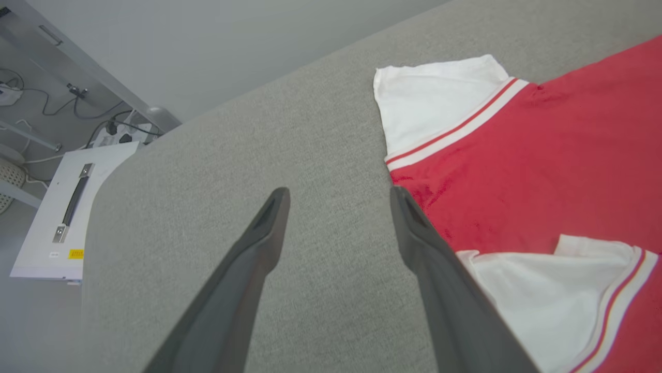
Q: Calculate the distance from the surface at (x=410, y=55) to the surface at (x=445, y=182). Use m. Just the number.
A: 0.166
Q: In three-dimensional space, how far apart are the surface at (x=266, y=28) and the surface at (x=607, y=207)? Use m. Just the number.
A: 0.490
Q: Would the surface at (x=439, y=295) be more than 0.09 m from the camera in this shot? Reply YES or NO.
A: NO
Q: does the surface at (x=84, y=152) exceed 1 m in distance from the camera
Reply YES or NO.
A: NO
Q: Is the surface at (x=410, y=55) or the surface at (x=266, y=28) the nearer one?
A: surface at (x=410, y=55)
